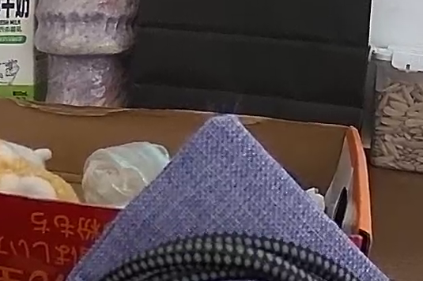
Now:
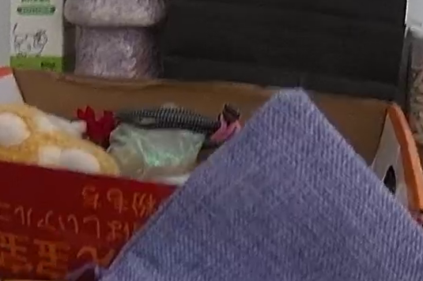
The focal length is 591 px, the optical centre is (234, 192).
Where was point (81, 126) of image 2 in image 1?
[45, 154]
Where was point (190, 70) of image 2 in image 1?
[158, 97]
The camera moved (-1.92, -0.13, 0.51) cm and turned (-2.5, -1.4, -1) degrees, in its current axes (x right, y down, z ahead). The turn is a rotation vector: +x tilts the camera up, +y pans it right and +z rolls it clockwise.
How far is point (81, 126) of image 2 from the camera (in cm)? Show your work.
Same point in image 1: (45, 154)
Lens distortion: too large to triangulate
Depth by eye ≈ 43.5 cm
